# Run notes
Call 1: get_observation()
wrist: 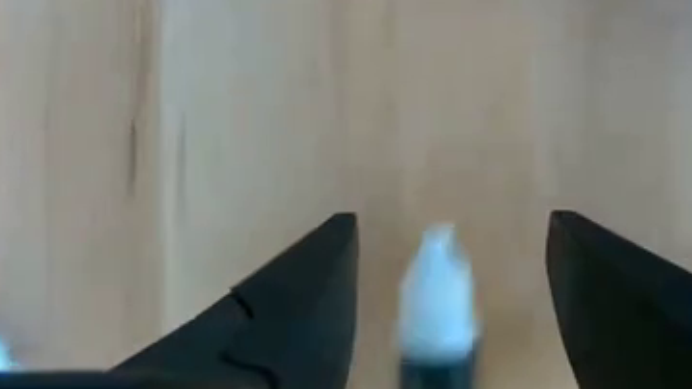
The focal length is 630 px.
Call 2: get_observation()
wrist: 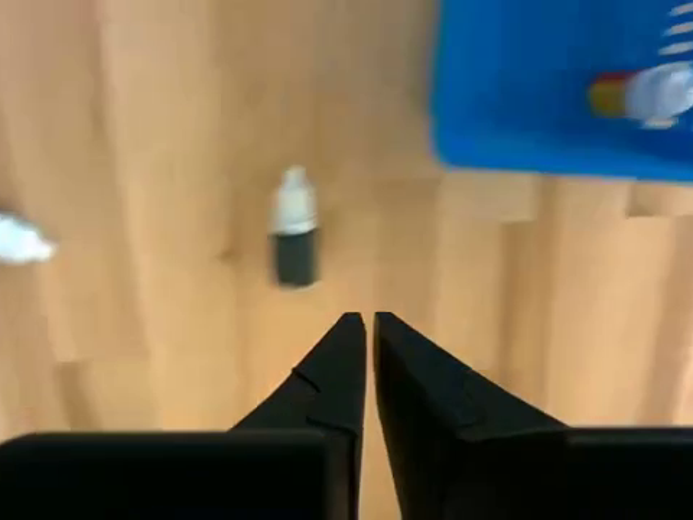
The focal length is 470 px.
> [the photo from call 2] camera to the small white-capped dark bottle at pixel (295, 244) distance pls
19.0 centimetres.
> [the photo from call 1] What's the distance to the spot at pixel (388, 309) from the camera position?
15.1 centimetres.
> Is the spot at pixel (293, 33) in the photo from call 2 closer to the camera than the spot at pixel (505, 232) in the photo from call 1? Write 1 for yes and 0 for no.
0
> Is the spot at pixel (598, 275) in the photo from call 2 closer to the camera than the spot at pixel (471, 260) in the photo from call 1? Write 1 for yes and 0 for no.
0
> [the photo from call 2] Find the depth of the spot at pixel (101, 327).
21.0 centimetres.
